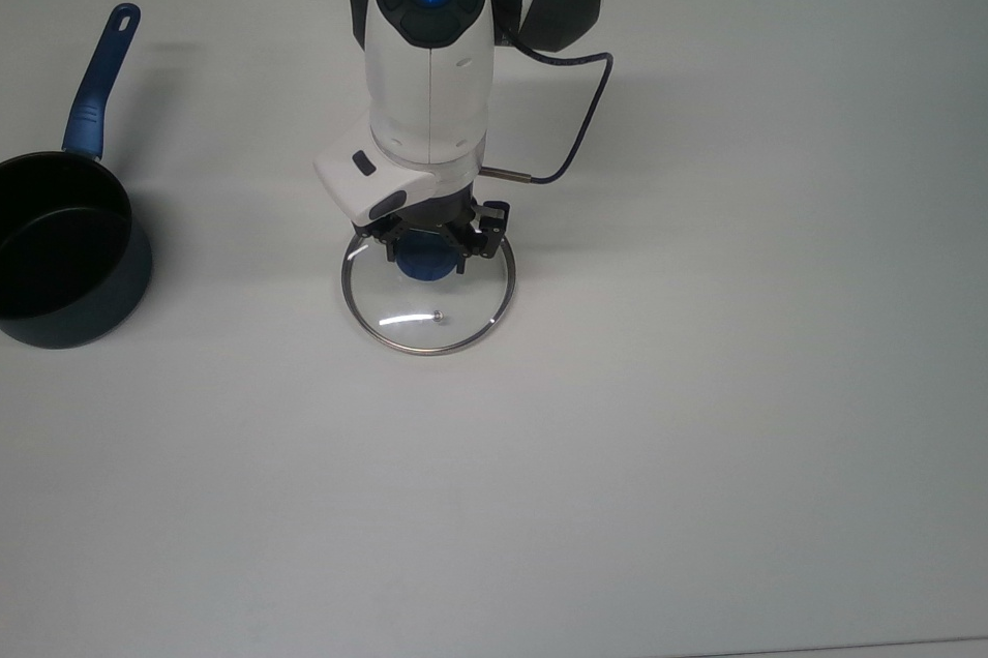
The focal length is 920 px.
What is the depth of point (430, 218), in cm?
74.3
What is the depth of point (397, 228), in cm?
80.4
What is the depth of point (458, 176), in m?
0.687
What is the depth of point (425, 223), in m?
0.750
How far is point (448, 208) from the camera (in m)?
0.735
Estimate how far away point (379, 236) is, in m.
0.836
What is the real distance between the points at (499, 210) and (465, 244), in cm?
5.1
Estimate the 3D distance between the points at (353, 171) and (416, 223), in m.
0.091
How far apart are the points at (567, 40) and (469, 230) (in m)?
0.224
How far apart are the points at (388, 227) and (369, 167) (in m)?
0.148
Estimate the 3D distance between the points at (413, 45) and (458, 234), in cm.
27.8
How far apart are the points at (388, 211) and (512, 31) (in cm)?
15.9
